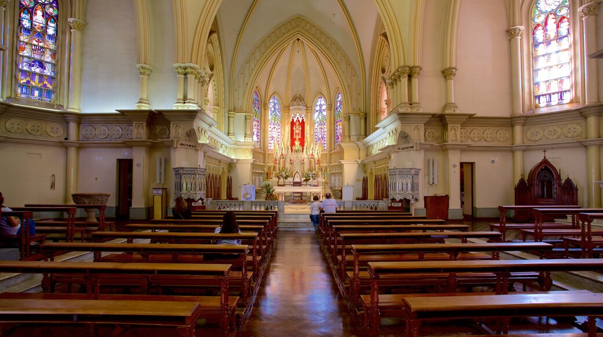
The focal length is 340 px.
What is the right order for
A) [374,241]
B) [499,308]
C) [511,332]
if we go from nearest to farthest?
[499,308] → [511,332] → [374,241]

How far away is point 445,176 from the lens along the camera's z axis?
15109 millimetres

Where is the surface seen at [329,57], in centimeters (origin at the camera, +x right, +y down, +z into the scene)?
(194, -781, 2380)

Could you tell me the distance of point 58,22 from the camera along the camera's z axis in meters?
15.1

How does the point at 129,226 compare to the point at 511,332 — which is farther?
the point at 129,226

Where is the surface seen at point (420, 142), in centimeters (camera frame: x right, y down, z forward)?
(510, -111, 1457)

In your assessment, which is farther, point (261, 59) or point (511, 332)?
point (261, 59)

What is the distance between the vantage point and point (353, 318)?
429 cm

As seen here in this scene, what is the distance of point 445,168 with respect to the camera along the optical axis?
595 inches

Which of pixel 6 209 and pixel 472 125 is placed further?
pixel 472 125

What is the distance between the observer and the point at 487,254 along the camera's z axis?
20.3 feet

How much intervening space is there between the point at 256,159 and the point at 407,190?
50.1 feet

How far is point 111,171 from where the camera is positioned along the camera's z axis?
15.0 m

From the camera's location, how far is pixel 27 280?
5273 millimetres

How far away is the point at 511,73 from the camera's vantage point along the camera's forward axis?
15.7 metres

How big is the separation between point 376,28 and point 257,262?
18567 millimetres

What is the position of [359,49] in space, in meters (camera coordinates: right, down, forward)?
(3.77, -7.70, 21.88)

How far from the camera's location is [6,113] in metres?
12.9

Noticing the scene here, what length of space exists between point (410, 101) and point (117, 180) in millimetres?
13542

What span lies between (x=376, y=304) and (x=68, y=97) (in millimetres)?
16648

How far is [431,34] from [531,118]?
19.1 ft

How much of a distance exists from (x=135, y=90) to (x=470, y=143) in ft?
50.5

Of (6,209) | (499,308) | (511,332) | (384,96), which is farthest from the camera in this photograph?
(384,96)
